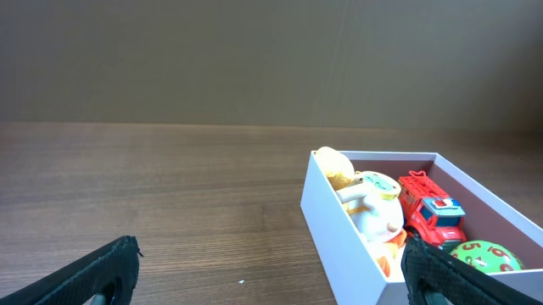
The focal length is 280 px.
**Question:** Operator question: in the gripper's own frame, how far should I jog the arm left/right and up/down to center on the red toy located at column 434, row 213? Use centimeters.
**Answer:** Move 18.2 cm right and 12.3 cm down.

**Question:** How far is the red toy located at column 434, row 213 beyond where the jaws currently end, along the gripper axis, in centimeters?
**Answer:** Roughly 17.6 cm.

